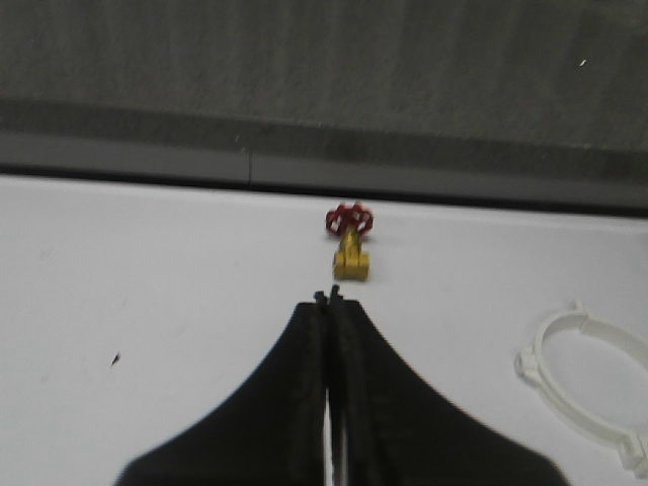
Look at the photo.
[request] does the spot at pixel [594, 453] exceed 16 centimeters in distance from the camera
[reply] yes
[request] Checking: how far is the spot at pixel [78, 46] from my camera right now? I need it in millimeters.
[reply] 513 millimeters
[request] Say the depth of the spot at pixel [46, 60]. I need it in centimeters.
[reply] 51.9 centimeters
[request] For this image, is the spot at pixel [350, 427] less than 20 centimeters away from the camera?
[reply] yes
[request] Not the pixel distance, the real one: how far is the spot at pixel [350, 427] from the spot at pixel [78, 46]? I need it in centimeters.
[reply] 54.8 centimeters
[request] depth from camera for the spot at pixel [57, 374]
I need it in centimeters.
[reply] 39.0 centimeters
